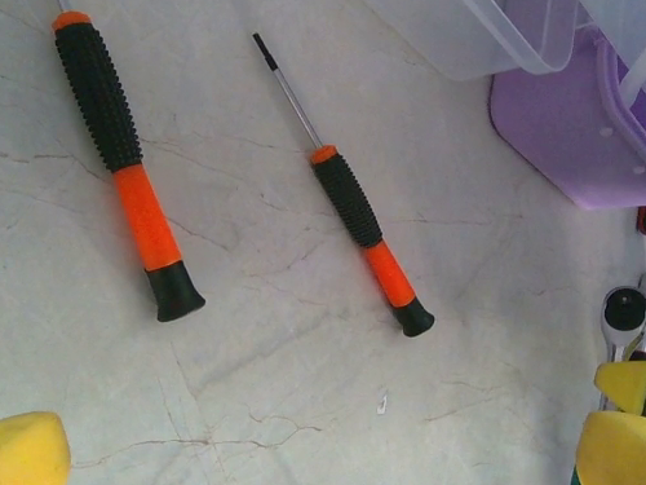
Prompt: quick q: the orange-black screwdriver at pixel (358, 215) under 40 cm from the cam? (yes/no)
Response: Yes.

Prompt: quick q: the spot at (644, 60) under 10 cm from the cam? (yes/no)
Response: No.

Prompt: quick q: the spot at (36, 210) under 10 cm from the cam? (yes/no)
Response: No.

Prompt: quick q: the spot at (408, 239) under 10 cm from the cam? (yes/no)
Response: No.

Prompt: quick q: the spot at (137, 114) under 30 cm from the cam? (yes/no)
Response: Yes.

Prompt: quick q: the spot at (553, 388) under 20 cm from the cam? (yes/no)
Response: No.

